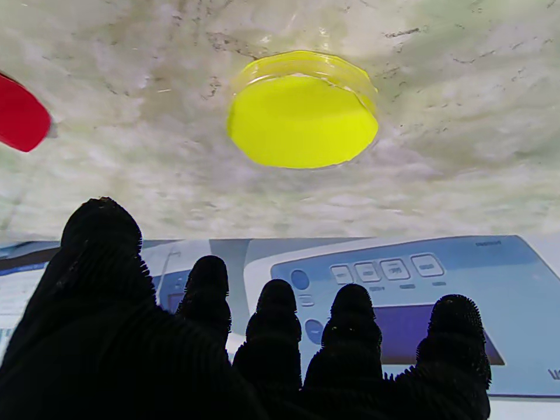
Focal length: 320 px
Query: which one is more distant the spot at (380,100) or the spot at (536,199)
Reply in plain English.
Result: the spot at (536,199)
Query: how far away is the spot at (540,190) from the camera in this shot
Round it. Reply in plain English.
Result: 25cm from the camera.
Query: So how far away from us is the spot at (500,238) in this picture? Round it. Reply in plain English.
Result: 39cm.
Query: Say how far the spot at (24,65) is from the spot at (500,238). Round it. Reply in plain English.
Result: That's roughly 47cm.
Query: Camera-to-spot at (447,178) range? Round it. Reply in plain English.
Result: 25cm or so.
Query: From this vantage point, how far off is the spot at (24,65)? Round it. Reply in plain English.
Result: The camera is 17cm from the spot at (24,65).
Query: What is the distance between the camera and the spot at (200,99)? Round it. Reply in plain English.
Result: I'd say 19cm.
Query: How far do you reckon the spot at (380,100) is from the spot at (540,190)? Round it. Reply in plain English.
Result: My estimate is 17cm.
